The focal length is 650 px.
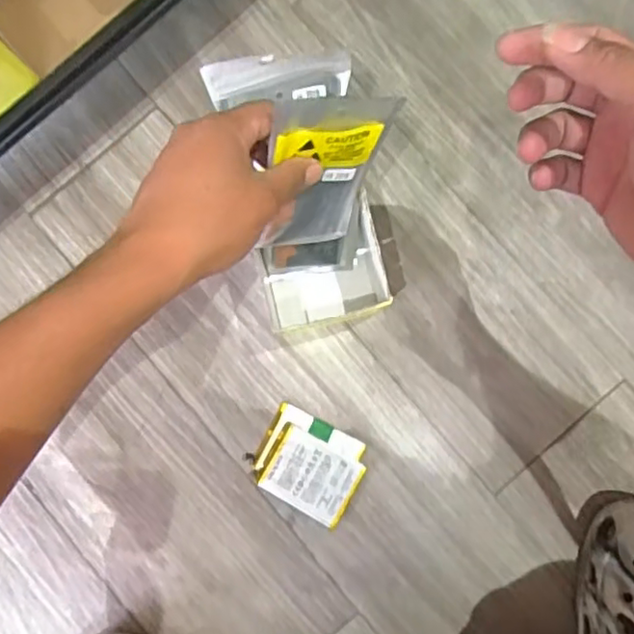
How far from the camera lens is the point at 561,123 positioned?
0.34 m

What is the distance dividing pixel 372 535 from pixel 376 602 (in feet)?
0.18

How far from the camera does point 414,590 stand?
0.55 metres

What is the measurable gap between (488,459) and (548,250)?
19.1 cm

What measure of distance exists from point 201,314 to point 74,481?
0.601 ft

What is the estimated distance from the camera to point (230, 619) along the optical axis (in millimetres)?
554

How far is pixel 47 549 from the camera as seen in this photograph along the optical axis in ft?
1.85

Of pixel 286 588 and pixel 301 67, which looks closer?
pixel 301 67

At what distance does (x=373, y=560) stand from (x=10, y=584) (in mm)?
316

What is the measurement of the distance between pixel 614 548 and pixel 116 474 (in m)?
0.42

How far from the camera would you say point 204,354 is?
570 millimetres

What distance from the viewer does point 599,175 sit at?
34.2cm

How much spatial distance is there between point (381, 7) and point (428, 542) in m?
0.47

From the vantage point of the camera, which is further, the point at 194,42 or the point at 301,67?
the point at 194,42

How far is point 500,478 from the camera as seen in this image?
0.56 m

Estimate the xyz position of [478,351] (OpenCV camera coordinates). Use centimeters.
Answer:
(14.1, 3.0, 56.4)

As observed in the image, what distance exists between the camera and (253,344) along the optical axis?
0.57 m

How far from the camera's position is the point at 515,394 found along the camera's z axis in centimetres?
56.1

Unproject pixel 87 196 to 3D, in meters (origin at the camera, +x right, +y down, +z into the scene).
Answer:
(-0.209, -0.110, 0.587)

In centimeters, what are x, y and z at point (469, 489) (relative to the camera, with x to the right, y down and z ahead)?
(13.2, 14.9, 55.6)
